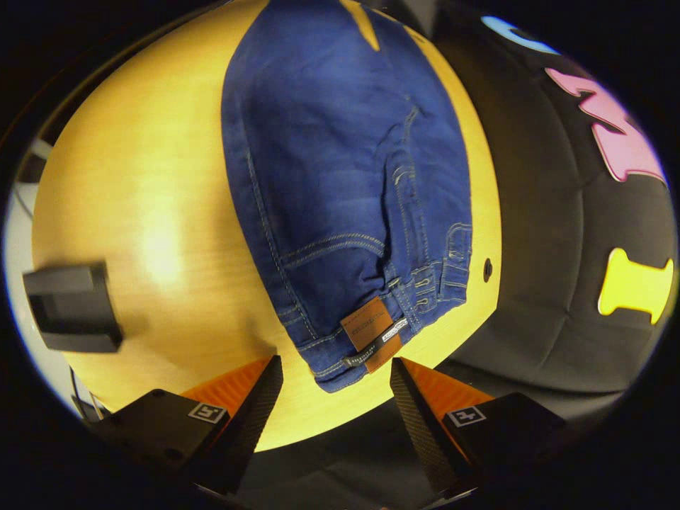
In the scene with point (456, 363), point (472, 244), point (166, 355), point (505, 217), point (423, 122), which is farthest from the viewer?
point (456, 363)

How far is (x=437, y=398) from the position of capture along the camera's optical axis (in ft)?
0.25

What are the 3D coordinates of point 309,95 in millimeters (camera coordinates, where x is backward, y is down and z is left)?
(-134, -140, 23)

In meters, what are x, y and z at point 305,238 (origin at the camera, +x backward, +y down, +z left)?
(-0.139, -0.012, 0.021)

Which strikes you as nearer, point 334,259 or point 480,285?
point 334,259

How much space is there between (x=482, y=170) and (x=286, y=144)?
0.42m

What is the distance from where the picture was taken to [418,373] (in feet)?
0.35

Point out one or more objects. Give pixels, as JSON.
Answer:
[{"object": "black box", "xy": [71, 306]}]

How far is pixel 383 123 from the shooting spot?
0.18m

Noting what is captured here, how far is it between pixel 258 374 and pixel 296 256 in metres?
0.08

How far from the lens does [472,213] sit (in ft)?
1.03

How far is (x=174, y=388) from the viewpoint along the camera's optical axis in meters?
0.10

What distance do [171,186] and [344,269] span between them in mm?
127

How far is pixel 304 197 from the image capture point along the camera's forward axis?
138 millimetres

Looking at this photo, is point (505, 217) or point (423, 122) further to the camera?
point (505, 217)

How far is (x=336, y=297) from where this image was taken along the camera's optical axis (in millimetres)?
151

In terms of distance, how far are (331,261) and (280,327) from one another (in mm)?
62

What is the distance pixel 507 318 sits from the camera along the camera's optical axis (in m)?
0.45
